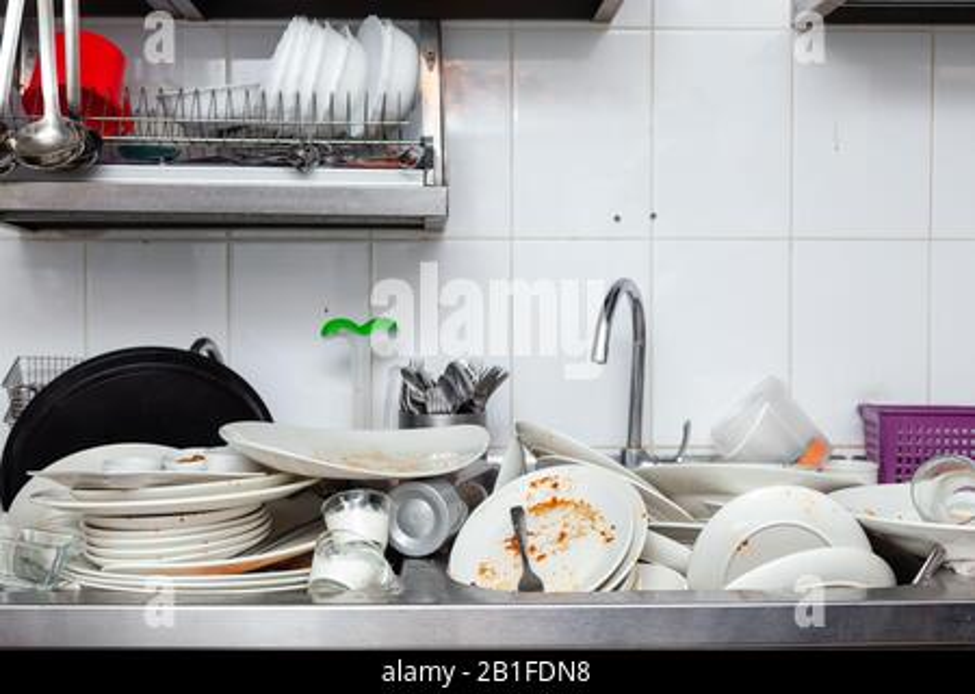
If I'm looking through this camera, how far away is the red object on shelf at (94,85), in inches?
Around 80.1 inches

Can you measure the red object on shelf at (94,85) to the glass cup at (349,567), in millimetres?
Around 824 millimetres

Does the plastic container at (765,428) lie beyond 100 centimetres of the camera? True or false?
True

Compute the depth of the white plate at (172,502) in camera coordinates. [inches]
Around 61.3 inches

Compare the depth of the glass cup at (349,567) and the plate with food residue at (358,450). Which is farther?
The plate with food residue

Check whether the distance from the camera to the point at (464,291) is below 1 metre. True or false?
False

